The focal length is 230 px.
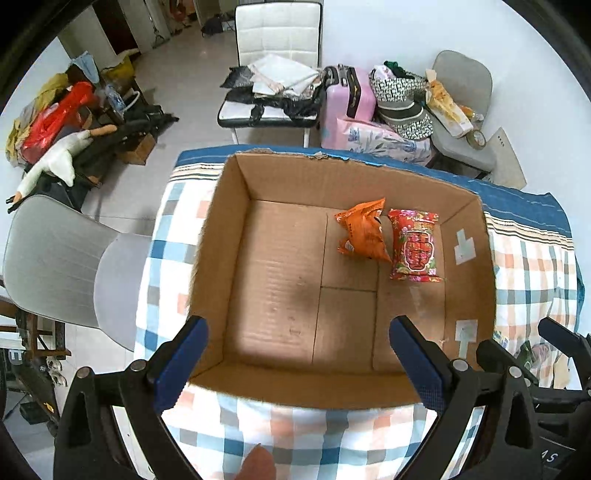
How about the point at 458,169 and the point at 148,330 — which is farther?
the point at 458,169

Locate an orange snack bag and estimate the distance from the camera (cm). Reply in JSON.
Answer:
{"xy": [364, 232], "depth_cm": 26.8}

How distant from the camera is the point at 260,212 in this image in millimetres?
326

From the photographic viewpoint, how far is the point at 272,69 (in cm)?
75.9

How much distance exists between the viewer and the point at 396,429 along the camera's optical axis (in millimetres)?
233

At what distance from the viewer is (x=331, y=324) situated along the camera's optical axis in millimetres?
283

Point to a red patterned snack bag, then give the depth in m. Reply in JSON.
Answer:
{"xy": [415, 245], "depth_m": 0.285}

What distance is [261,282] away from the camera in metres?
0.30

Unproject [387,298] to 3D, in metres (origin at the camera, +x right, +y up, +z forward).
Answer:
(0.125, -0.065, 0.293)

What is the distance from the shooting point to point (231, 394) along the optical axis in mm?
167

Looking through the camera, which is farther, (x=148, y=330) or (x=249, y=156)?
(x=148, y=330)

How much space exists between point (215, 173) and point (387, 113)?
0.83 meters

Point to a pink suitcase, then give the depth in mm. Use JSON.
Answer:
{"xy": [345, 99], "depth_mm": 787}

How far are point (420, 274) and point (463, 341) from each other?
0.12 metres

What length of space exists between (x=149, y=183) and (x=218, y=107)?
2.525ft

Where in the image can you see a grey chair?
(62, 262)

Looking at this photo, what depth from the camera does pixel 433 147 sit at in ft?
2.70

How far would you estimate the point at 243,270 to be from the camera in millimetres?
301

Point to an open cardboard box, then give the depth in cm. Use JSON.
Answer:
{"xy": [229, 236], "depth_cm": 27.2}

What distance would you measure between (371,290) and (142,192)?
1483 millimetres

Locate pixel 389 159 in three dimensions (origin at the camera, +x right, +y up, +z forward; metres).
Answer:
(0.170, 0.171, 0.373)

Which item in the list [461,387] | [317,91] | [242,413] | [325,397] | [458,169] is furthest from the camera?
[458,169]
